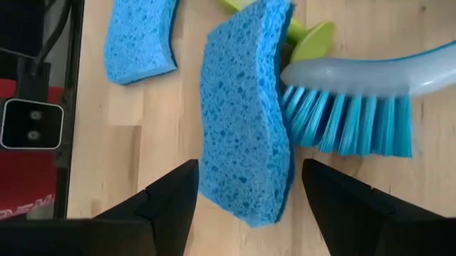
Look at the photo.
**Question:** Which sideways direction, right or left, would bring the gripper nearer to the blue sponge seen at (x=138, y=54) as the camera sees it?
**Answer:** left

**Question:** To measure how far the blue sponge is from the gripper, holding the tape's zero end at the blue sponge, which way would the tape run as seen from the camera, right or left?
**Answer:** right

